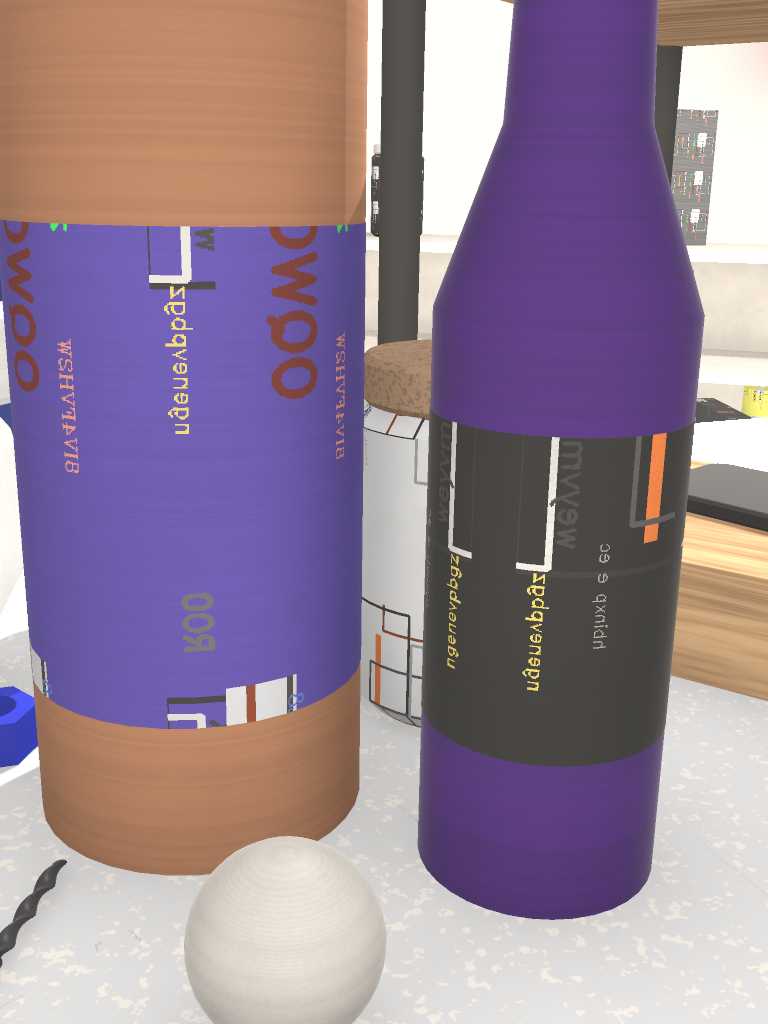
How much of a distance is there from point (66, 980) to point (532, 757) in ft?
0.365

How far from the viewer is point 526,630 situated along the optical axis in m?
0.242

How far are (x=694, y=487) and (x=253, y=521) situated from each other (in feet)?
1.102

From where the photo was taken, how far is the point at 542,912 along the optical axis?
0.260m

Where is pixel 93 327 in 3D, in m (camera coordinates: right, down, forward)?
(-0.062, -0.039, 0.239)

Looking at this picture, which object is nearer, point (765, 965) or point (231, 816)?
point (765, 965)

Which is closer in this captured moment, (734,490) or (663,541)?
(663,541)

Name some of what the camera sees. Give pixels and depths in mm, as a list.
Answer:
- ball (285, 936): 203 mm

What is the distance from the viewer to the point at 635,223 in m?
0.225

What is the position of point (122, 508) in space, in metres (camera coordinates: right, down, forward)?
(-0.058, -0.001, 0.249)

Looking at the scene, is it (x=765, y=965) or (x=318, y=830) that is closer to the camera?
(x=765, y=965)

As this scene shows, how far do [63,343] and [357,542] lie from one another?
88mm

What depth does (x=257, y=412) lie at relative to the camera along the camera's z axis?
0.812 feet

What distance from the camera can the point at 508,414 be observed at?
23.1 cm

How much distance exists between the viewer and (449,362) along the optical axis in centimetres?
24.0

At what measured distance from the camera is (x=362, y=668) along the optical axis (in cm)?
35.6

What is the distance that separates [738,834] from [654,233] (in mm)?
163

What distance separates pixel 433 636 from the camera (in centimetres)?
26.1
